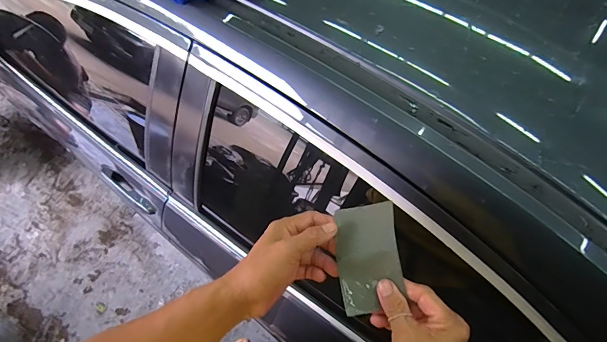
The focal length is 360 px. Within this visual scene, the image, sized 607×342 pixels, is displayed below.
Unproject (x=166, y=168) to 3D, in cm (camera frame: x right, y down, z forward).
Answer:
(-33.9, -0.7, 89.8)

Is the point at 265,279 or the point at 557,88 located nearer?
the point at 265,279

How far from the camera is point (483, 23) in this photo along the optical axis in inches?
21.74

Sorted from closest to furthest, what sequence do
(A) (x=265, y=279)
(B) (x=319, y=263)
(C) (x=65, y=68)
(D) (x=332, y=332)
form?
(A) (x=265, y=279) < (B) (x=319, y=263) < (D) (x=332, y=332) < (C) (x=65, y=68)

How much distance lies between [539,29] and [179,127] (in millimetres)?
667

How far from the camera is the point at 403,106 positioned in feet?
1.689

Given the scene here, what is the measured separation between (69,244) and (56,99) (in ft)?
3.360

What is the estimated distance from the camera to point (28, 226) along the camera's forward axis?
1.972 metres

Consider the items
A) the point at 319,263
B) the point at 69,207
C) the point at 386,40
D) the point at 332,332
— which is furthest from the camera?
the point at 69,207

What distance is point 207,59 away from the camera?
0.641 m

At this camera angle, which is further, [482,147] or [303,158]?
[303,158]

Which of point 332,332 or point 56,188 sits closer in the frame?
point 332,332

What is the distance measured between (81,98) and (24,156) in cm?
54.1

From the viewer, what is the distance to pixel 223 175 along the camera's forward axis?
204.0cm

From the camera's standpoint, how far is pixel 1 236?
6.432 feet

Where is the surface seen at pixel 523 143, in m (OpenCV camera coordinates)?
(0.289, -0.036, 0.477)

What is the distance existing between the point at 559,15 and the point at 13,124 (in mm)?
2828

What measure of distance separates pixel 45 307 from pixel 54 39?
4.233 feet

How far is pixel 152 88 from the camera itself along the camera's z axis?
0.761 m

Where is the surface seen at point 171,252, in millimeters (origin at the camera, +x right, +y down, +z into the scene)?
(-687, 420, 1879)

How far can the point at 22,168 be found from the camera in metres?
2.162

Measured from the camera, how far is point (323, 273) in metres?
0.437

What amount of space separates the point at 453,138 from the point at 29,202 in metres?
2.354
